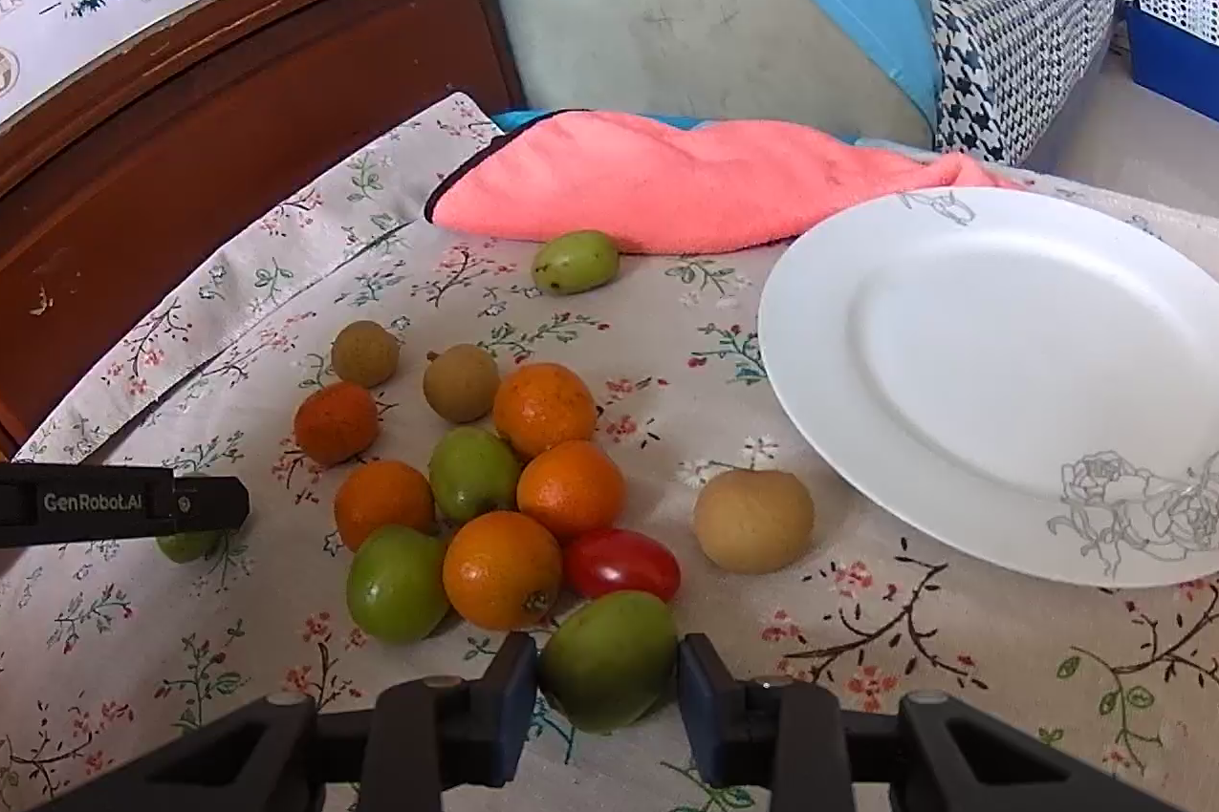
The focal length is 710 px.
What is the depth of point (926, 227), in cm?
26.1
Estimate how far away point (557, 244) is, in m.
0.286
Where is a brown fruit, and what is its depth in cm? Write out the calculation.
Location: (754, 520)
Edges: (692, 521), (814, 524)
Size in the image = sqrt((814 - 692)**2 + (524 - 521)**2) = 122 px
Physical size ~ 3.1 cm
Depth = focal length * physical size / size in the image = 710 * 3.1 / 122 = 18.0 cm
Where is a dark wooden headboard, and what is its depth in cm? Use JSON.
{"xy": [184, 157], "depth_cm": 32.8}
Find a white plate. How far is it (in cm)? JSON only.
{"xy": [1025, 376], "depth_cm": 20.7}
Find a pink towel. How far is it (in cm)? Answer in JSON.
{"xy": [690, 185], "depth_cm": 30.0}
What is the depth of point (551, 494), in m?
0.191
